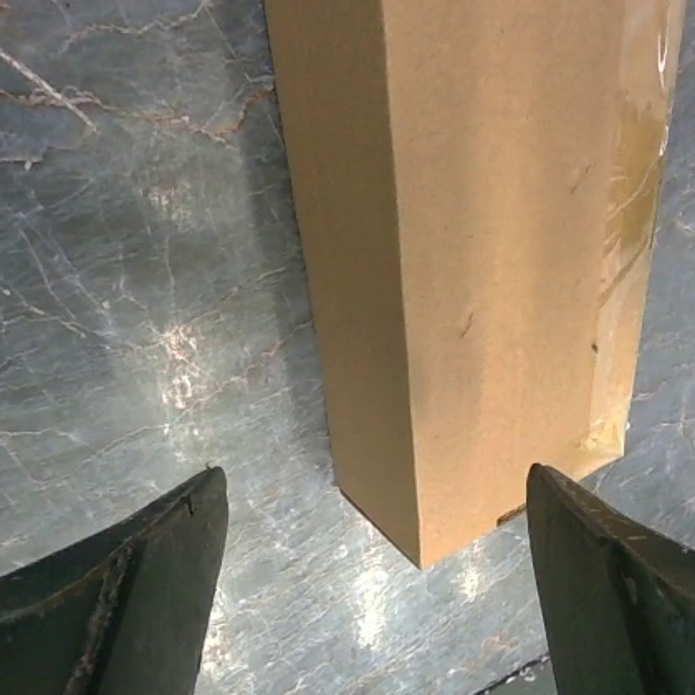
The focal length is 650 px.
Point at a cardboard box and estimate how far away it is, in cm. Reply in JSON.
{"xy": [475, 141], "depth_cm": 14.2}
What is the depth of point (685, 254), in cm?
29.8
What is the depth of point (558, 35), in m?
0.142
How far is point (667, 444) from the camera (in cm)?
36.6
